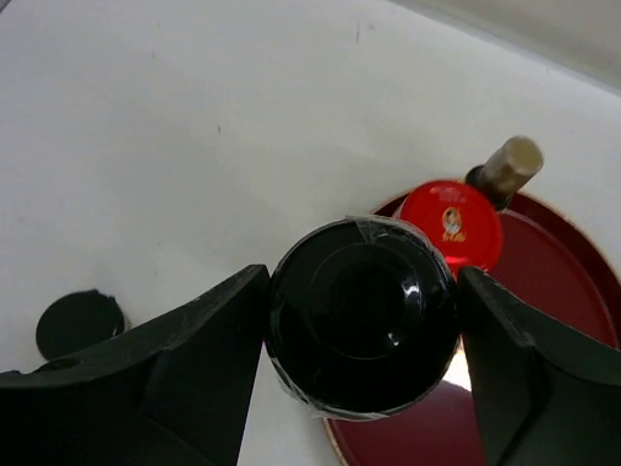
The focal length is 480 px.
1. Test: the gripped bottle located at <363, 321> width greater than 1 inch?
yes
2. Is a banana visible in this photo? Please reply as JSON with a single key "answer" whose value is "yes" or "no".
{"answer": "no"}
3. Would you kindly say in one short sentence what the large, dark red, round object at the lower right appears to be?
It appears to be a round tray or plate.
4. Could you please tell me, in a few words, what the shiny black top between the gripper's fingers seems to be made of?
Glossy black plastic
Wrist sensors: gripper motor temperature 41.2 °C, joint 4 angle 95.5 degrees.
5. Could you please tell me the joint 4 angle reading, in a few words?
95.5 degrees
